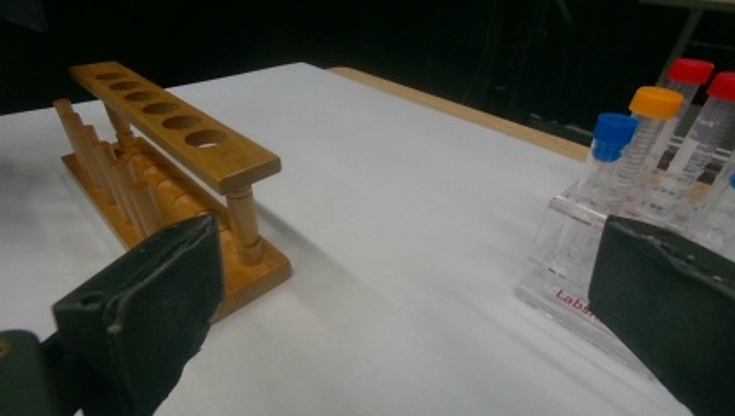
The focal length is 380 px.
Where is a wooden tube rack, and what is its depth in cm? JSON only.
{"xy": [146, 195], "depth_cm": 20.4}
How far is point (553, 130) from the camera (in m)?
2.055
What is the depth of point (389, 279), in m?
0.244
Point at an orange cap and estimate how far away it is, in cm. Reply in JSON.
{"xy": [657, 101], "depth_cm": 19.3}
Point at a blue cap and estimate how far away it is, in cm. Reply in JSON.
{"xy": [616, 125], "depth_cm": 16.9}
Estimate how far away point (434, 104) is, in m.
0.580
